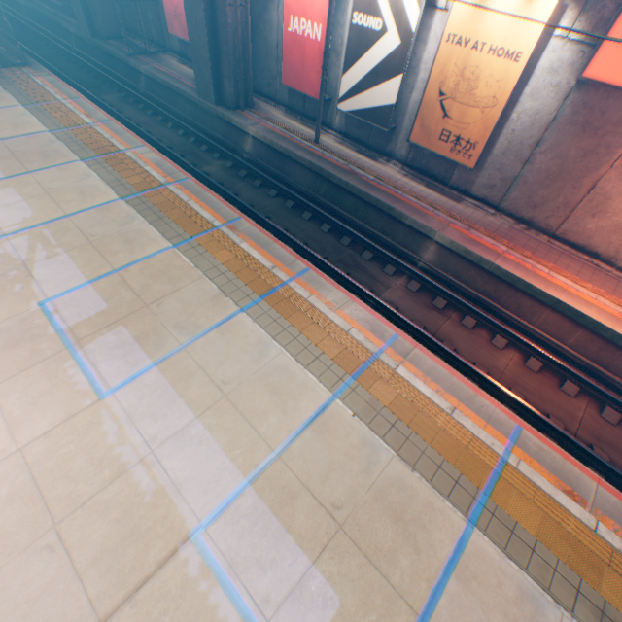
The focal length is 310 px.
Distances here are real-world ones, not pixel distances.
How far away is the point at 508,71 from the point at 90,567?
14155 millimetres

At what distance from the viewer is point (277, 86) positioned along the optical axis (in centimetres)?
1552

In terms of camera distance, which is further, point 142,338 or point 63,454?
point 142,338

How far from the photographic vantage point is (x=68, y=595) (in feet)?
13.5

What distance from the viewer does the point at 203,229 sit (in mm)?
9273

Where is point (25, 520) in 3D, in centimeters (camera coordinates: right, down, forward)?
(-420, 308, 457)

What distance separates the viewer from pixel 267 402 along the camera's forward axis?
608 cm

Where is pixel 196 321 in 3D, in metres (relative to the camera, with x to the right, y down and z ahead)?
(-2.62, 0.23, 7.13)

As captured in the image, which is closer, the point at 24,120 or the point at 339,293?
the point at 339,293

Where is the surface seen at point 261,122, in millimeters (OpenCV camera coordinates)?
(-2336, -8952, 14805)

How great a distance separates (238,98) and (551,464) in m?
18.1

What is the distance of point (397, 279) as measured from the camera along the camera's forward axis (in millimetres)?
10594

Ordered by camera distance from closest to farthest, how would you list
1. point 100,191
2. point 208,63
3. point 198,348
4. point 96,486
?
point 96,486 → point 198,348 → point 100,191 → point 208,63

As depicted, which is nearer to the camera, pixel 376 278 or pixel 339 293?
pixel 339 293

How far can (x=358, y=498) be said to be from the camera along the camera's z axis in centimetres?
520

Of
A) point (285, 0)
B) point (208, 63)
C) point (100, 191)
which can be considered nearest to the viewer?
point (100, 191)

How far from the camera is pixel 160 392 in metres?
6.00

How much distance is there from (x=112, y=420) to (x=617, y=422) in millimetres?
11737

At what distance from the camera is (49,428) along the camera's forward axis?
5395 mm

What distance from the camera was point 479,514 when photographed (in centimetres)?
525

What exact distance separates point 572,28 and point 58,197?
15.0m

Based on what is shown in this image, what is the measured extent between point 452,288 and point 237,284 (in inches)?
288

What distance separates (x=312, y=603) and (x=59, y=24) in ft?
121
